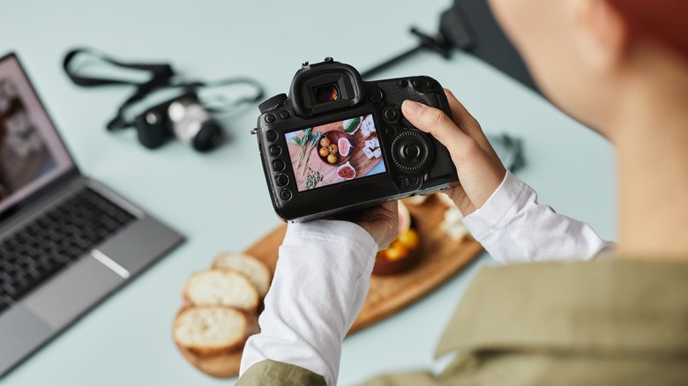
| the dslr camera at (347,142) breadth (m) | 0.15 |
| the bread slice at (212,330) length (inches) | 3 |
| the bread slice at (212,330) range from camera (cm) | 110 |
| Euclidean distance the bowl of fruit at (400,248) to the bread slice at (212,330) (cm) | 21 |
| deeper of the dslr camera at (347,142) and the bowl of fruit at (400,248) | bowl of fruit |
